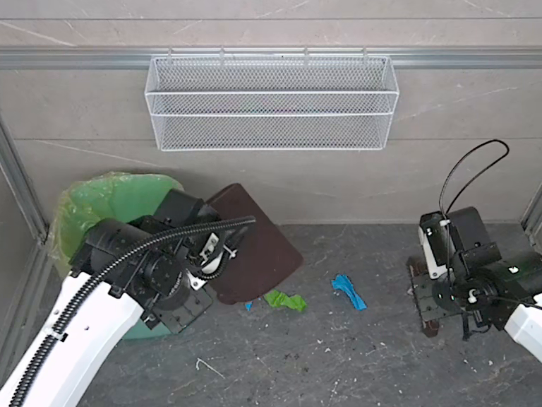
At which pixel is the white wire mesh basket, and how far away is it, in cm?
(193, 104), 91.3 cm
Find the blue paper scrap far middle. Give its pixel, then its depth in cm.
(342, 282), 110.7 cm
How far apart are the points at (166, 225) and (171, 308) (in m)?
0.122
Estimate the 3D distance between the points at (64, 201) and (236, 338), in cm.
41.5
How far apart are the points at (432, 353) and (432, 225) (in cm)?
46.0
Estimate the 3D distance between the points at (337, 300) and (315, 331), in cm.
9.5
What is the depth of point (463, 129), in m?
1.074
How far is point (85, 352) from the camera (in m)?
0.440
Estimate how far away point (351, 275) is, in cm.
114.2
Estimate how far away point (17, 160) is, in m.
1.114
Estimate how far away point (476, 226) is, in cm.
61.0
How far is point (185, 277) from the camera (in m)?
0.562
